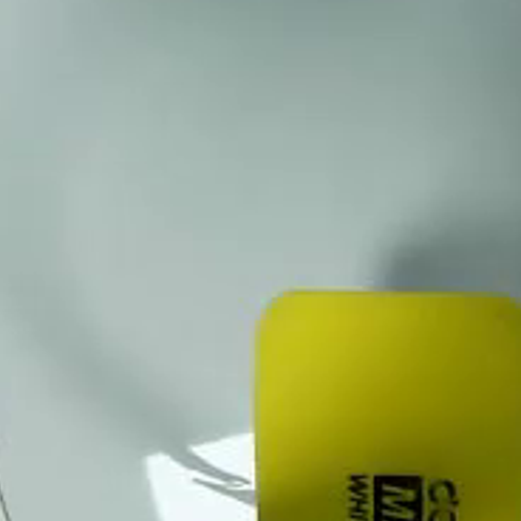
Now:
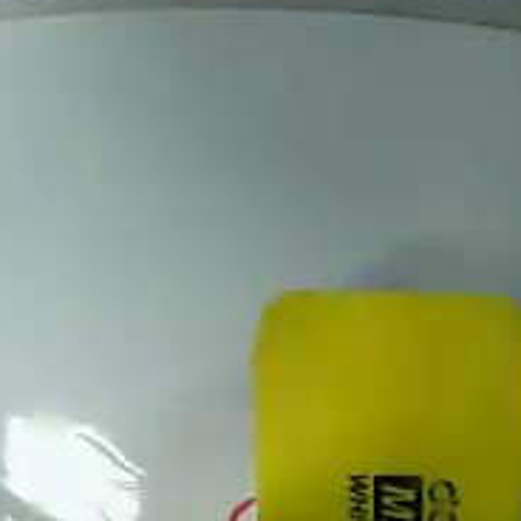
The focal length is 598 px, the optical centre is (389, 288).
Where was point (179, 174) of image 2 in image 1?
out of view
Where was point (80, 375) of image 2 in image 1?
out of view
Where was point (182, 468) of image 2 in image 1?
out of view
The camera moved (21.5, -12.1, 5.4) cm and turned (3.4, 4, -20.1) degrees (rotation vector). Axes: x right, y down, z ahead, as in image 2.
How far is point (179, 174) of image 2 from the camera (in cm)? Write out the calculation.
Match in image 1: out of view, so can't triangulate
Depth ≈ 15.4 cm
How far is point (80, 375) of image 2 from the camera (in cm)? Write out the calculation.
Match in image 1: out of view, so can't triangulate
Depth ≈ 14.5 cm
